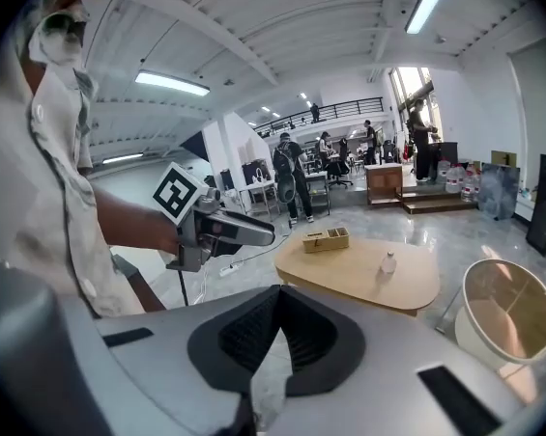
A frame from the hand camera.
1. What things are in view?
table, box, bottle, bin, people, ceiling lights, railing, gripper
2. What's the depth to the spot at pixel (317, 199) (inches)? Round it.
119 in
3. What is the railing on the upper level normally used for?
keeping people from falling
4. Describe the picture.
A wide-angle view of a large, bright indoor space shows a gripper in front of a low wooden table, with a person close by on the left and others in the background.
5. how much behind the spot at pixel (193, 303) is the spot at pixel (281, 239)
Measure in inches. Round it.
37 in
